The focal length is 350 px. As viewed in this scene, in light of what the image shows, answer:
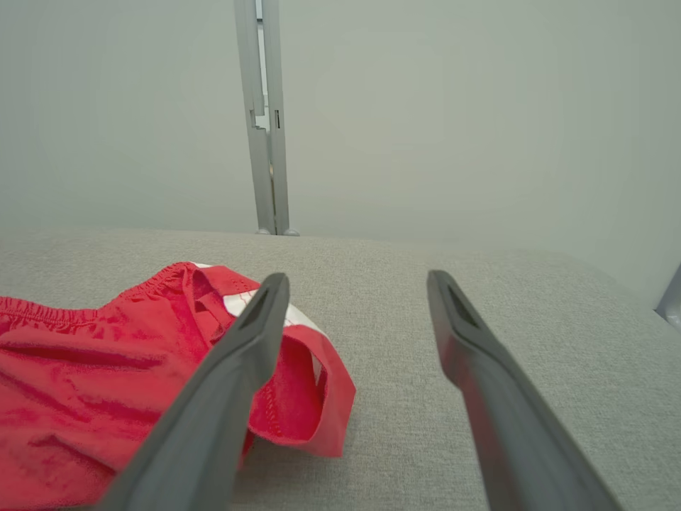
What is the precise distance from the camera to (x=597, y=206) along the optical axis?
2.413ft

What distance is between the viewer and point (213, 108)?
2.325ft

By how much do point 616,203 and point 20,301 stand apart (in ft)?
3.179

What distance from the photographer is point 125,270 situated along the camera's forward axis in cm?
39.4

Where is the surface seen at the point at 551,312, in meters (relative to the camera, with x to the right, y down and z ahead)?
(0.214, 0.058, 0.350)

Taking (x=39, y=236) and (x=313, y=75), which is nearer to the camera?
(x=39, y=236)

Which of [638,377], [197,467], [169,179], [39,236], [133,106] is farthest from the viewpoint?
[169,179]

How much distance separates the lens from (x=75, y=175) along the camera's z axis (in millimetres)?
798

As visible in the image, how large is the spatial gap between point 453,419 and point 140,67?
0.806 metres

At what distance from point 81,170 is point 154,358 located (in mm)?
796

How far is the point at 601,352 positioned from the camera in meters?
0.302

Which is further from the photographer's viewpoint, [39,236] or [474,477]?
[39,236]

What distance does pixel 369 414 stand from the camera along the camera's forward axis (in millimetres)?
240

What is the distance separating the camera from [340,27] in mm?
625

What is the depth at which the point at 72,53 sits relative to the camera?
675 mm

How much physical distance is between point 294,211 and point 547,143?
54.7cm

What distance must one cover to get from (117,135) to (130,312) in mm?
642

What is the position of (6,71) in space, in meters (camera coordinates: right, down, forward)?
(-0.694, -0.383, 0.699)

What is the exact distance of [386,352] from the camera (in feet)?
0.951

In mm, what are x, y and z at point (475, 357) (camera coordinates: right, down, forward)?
(29, 22, 76)

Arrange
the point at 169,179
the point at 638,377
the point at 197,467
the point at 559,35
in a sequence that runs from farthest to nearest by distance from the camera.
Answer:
the point at 169,179
the point at 559,35
the point at 638,377
the point at 197,467

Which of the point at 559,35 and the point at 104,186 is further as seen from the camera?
the point at 104,186

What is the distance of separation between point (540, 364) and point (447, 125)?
0.534m
